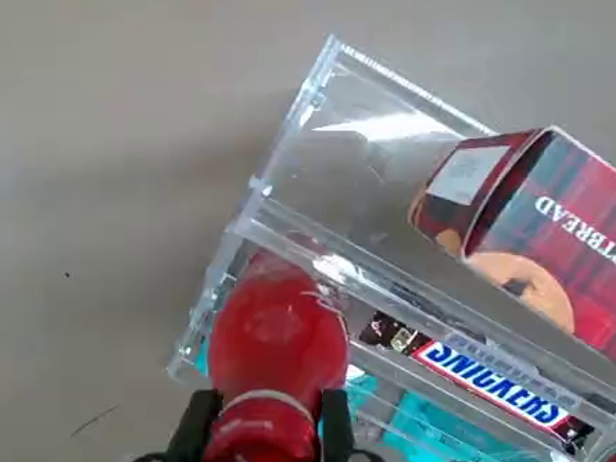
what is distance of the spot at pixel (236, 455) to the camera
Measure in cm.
12.0 cm.
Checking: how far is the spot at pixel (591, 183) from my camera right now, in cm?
13.4 cm.
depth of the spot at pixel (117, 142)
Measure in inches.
14.4 in.
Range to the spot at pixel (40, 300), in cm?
38.5 cm.
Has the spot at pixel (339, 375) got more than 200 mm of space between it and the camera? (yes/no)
No.
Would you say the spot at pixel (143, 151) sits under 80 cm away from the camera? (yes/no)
Yes.
